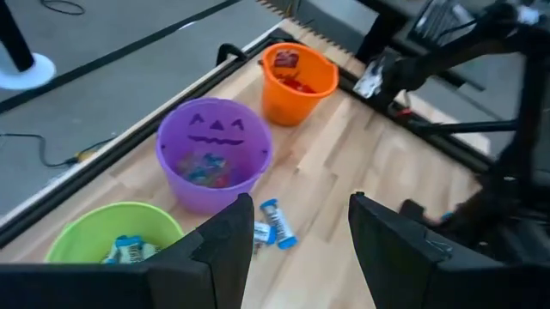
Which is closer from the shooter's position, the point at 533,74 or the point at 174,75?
the point at 533,74

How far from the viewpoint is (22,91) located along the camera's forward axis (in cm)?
146.1

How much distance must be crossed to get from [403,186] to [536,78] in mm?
338

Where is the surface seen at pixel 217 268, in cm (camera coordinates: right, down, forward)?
(-1.3, 2.5, 6.3)

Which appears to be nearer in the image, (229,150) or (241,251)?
(241,251)

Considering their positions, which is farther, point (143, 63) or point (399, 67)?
point (143, 63)

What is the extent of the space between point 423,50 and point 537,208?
2.444ft

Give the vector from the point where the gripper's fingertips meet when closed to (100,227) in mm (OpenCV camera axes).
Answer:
(-243, 74, 254)

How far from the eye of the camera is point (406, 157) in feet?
2.366

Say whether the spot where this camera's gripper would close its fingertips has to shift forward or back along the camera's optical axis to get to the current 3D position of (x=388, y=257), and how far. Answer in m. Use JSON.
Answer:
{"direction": "back", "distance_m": 0.034}

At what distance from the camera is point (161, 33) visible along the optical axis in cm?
202.3

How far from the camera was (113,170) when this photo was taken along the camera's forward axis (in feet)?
1.611

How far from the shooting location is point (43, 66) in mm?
1550

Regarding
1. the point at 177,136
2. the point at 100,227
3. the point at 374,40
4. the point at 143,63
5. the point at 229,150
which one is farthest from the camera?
the point at 143,63

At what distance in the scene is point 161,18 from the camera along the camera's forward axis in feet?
6.943

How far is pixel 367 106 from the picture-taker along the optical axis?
0.797 m

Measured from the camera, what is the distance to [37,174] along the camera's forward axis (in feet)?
4.106

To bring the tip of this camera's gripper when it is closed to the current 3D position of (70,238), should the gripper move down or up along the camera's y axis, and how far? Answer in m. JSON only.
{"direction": "down", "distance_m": 0.078}

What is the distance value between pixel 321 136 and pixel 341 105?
14.5cm

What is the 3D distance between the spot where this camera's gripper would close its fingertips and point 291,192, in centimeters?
46.1

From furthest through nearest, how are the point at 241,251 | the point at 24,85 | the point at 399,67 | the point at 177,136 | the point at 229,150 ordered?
the point at 24,85 → the point at 399,67 → the point at 229,150 → the point at 177,136 → the point at 241,251

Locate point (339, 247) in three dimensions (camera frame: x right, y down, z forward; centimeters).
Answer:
(11.7, 17.2, 52.8)

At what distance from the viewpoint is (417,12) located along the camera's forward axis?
0.912 meters

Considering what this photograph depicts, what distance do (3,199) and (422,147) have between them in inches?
63.57

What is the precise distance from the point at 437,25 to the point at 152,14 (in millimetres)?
1992

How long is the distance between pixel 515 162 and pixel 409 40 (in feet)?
2.402

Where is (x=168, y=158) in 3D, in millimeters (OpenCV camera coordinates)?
(-179, 2, 454)
